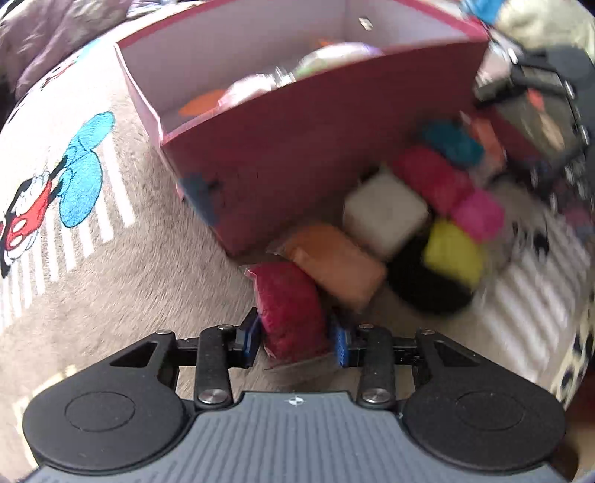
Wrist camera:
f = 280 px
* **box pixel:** 316,149
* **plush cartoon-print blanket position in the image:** 92,260
